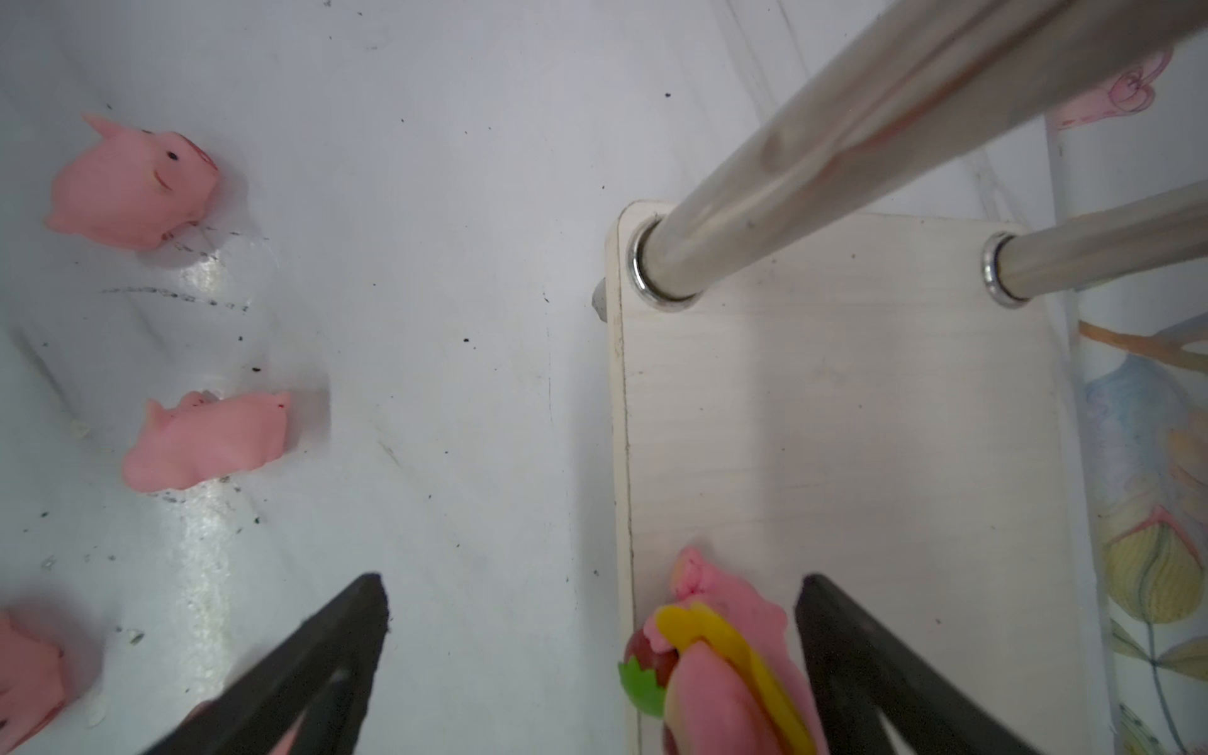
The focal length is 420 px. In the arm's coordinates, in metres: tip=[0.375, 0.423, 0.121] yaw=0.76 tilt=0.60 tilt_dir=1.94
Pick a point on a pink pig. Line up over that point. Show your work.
Pink pig: at (136, 187)
Going straight down, the gripper lands at: (526, 494)
Offset right in the picture: about -0.140 m
Offset up in the picture: about 0.111 m
Picture right, in the arm's axes = (cos(yaw), sin(yaw)) = (cos(0.76), sin(0.76)) = (0.725, 0.689)
Picture up, in the arm's axes = (-sin(yaw), cos(yaw)) = (-0.689, 0.725)
Move = offset right * picture right + offset up * picture up = -0.140 * (0.725, 0.689) + 0.111 * (-0.689, 0.725) = (-0.178, -0.016) m
Target = tip + move = (0.375, 0.423) + (-0.178, -0.016) = (0.197, 0.407) m
Distance to move = sqrt((-0.178)^2 + (-0.016)^2) = 0.179 m
Lined up to begin with (within 0.02 m)? 0.179 >= 0.02, so no
